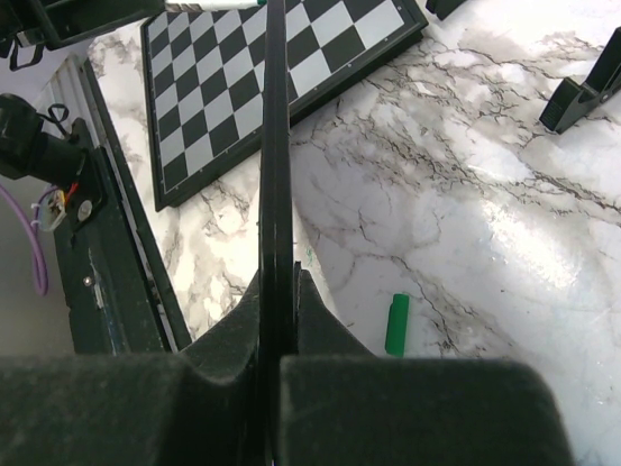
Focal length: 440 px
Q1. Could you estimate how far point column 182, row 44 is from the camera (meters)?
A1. Around 0.527 meters

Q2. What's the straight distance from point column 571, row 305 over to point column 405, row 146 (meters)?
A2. Around 0.159 meters

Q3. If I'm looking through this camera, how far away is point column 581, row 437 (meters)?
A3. Around 0.232 meters

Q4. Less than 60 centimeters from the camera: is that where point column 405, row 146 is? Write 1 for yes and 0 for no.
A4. 1

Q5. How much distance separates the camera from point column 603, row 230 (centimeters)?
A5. Around 25.3 centimeters

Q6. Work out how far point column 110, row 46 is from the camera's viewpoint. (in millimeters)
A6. Around 692 millimeters

